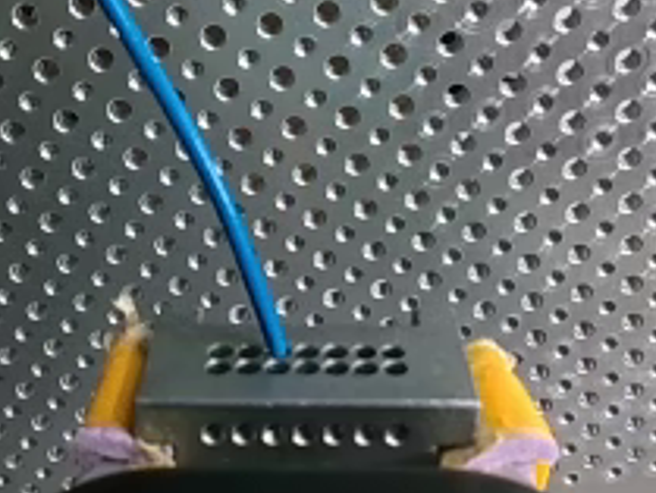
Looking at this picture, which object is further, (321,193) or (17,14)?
(321,193)

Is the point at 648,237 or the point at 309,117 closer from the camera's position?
the point at 309,117

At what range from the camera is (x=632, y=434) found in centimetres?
44.1

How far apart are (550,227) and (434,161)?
5.7cm

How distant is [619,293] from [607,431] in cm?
8.0

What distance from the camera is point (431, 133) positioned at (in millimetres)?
349

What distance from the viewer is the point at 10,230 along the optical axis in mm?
365

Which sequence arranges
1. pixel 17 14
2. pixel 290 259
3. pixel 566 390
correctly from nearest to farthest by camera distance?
pixel 17 14, pixel 290 259, pixel 566 390

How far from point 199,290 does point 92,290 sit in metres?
0.04

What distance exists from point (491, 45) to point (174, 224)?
136mm

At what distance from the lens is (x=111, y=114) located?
0.34 meters

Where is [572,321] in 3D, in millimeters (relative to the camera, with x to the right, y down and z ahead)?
(103, 32, 402)

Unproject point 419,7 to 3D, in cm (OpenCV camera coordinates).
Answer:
(3.1, -8.1, 32.1)

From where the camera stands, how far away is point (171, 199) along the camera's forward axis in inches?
14.11

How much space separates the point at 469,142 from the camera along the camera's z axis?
35.5 centimetres

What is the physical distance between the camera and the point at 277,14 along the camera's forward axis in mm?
320

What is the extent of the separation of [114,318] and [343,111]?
13.1 cm

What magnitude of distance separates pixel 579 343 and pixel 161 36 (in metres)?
0.22

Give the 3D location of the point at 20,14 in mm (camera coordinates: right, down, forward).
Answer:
(-105, -79, 319)

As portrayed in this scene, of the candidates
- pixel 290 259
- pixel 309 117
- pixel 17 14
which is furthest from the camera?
pixel 290 259

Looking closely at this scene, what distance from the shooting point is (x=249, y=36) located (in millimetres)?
323

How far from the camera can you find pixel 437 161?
355mm

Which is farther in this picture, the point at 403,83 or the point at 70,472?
the point at 70,472
